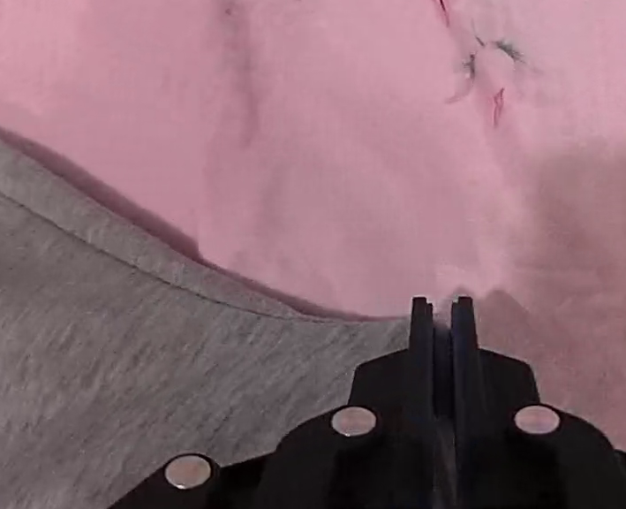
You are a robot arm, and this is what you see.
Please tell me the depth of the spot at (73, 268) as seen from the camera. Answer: 5.9 inches.
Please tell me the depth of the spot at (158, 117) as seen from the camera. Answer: 7.2 inches.
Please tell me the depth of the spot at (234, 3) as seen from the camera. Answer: 7.3 inches.
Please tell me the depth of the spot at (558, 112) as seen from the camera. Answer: 5.5 inches.
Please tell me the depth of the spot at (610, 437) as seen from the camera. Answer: 4.7 inches.
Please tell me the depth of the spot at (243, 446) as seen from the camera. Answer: 4.9 inches.
